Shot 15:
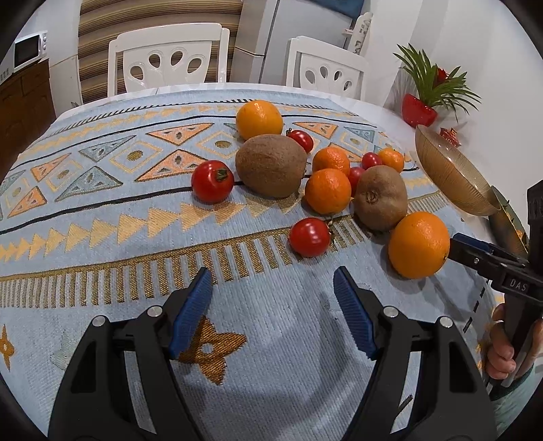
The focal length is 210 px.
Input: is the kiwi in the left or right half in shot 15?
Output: Right
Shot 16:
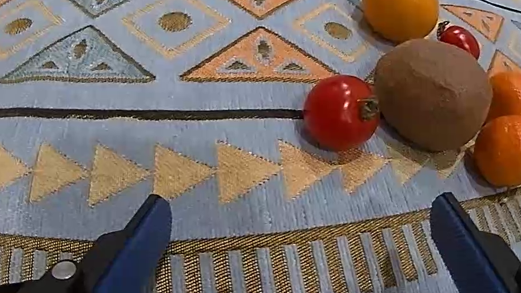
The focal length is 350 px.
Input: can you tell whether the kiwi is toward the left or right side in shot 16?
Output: Right
